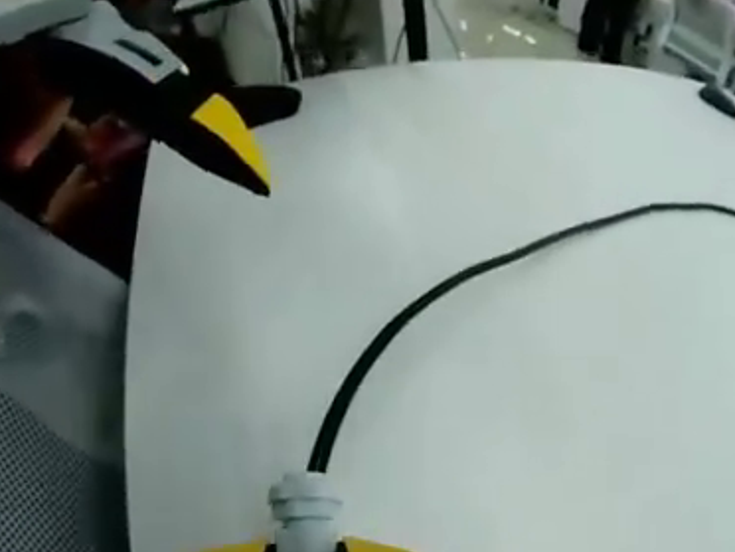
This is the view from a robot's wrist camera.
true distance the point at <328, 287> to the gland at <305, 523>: 7 in
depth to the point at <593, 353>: 9 in
